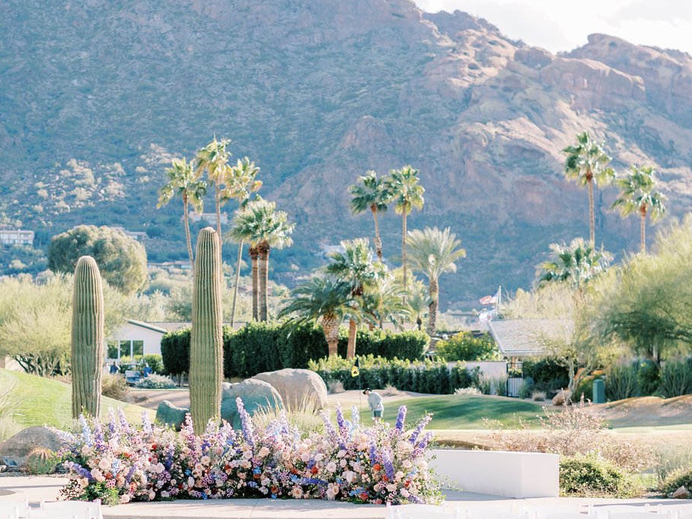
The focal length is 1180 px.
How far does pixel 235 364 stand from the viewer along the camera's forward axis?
57603mm

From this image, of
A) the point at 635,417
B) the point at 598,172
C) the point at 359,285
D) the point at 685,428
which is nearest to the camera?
the point at 685,428

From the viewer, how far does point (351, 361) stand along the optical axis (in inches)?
2078

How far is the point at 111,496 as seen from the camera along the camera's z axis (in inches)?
547

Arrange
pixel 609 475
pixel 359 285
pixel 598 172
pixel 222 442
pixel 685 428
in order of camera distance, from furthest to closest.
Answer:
1. pixel 598 172
2. pixel 359 285
3. pixel 685 428
4. pixel 609 475
5. pixel 222 442

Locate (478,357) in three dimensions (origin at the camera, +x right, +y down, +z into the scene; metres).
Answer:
(6.27, 4.71, 56.77)

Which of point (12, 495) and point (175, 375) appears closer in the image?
point (12, 495)

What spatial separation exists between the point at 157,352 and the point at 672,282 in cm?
3728

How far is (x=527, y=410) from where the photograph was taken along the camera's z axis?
141 feet

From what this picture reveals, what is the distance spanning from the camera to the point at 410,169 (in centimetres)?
6777

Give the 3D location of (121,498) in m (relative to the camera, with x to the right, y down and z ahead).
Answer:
(-2.71, 2.89, 13.96)

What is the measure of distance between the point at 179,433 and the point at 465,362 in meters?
40.6

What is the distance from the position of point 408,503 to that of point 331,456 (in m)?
1.16

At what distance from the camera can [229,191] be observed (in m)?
65.1

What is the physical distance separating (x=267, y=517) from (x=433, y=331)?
186 feet

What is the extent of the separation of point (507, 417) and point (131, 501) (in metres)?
27.2

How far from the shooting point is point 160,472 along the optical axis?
14454mm

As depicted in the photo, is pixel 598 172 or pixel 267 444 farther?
pixel 598 172

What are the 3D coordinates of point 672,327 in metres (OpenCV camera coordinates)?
(12.00, 2.57, 44.79)

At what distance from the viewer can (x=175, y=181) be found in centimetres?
6750

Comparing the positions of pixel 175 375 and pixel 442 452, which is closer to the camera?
pixel 442 452

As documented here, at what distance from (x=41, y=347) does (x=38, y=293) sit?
20.2 feet

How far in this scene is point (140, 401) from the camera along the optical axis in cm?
4678
